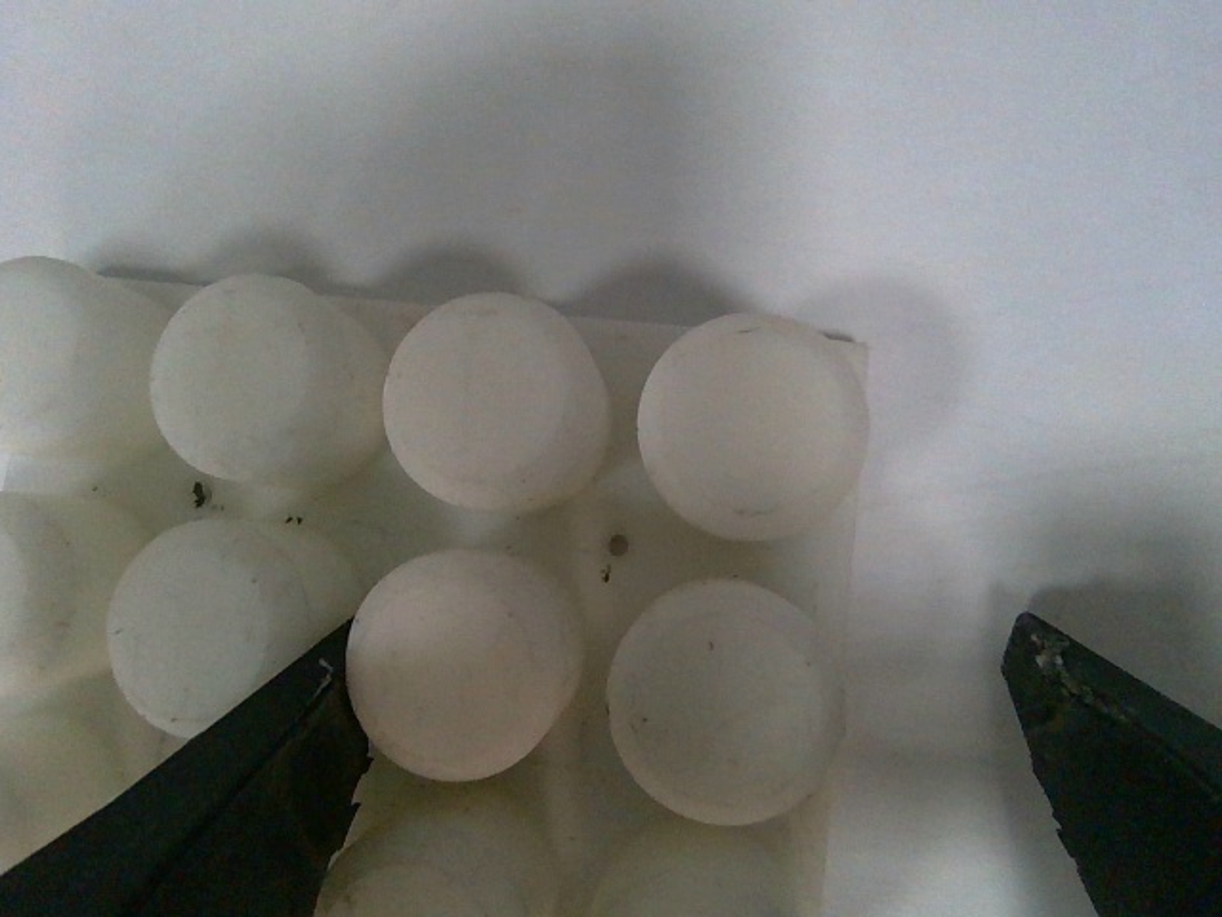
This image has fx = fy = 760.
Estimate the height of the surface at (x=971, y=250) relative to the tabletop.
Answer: Its height is 0.0 cm.
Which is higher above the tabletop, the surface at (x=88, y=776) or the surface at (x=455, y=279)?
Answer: The surface at (x=88, y=776) is higher.
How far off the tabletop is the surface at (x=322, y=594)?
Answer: It's 2.4 cm up.
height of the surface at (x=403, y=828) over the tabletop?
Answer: Its height is 2.4 cm.
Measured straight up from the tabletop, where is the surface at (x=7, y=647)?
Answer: It's 3.0 cm up.
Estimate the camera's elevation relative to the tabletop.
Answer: The camera is at 11.7 cm.
